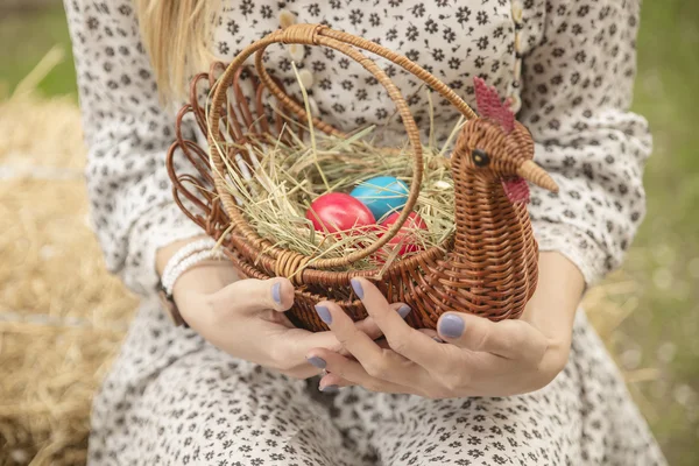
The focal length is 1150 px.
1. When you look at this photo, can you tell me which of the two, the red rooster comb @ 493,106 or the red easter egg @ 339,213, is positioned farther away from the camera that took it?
The red easter egg.
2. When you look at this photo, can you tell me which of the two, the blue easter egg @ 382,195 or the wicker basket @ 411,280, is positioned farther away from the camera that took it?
The blue easter egg.
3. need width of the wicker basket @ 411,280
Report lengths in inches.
9.8 in.
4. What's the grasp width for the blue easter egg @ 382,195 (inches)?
1.7 in.
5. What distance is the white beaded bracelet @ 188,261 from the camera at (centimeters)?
90.3 cm.
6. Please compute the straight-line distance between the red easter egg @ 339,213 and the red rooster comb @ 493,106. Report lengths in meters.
0.177 m.
